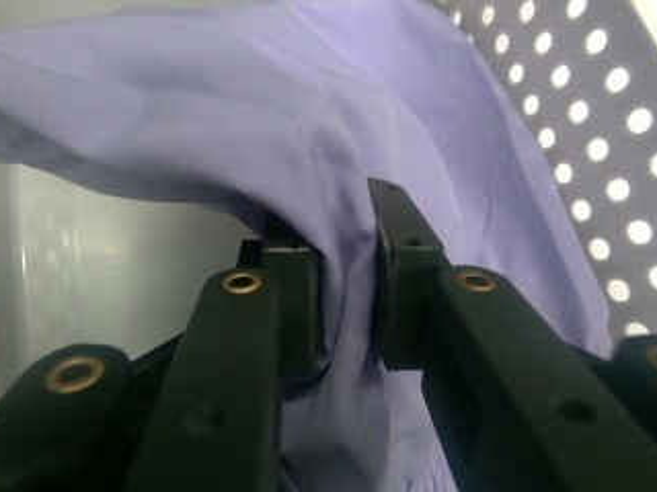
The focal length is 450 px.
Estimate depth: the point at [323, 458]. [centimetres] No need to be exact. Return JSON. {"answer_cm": 10}
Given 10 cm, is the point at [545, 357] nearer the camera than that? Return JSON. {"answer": true}
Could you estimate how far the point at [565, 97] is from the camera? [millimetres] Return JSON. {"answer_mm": 157}
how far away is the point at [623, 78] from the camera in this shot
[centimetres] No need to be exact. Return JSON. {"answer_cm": 14}
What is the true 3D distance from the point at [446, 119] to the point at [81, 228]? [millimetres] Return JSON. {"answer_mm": 140}
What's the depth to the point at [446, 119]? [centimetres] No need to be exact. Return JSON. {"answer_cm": 17}
